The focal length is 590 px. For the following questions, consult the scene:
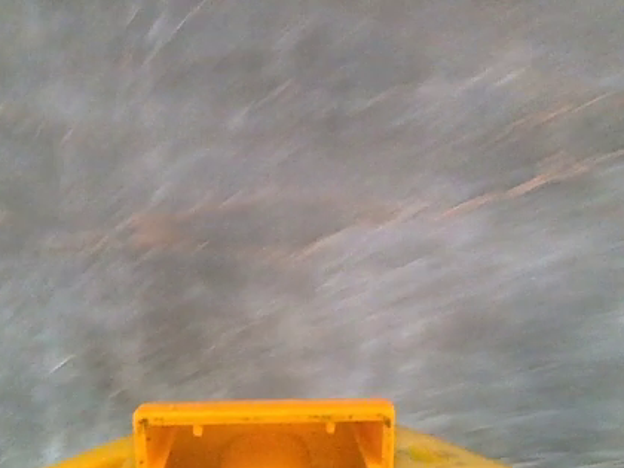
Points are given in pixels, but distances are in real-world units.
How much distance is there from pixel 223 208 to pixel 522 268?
3.59 inches

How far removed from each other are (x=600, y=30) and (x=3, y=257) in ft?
0.630

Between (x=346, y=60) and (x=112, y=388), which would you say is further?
(x=346, y=60)

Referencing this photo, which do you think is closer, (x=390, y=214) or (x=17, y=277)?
(x=17, y=277)

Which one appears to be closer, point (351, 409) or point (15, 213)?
point (351, 409)

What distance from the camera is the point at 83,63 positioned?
15.7 cm

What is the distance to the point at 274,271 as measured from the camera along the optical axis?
16.4 centimetres

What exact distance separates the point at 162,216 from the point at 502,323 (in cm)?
10.4

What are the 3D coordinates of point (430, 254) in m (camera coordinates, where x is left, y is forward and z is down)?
(-0.034, 0.174, 0.006)

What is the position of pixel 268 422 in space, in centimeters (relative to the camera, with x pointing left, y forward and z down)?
(0.6, 7.3, 2.4)

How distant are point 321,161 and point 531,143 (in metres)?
0.066

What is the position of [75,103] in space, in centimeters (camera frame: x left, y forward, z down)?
(6.5, 15.6, -3.6)

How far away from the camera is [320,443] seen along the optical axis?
82 millimetres

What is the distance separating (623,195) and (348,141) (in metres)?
0.090

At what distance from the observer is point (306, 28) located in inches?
6.76

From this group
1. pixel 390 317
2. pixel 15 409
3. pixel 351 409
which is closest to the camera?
pixel 351 409

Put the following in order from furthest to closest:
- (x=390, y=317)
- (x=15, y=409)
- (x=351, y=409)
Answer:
(x=390, y=317) → (x=15, y=409) → (x=351, y=409)

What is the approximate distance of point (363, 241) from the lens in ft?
0.559

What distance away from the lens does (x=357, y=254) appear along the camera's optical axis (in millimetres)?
170

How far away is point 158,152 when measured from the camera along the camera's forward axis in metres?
0.160

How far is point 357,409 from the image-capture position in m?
0.073

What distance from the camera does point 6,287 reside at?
148 mm
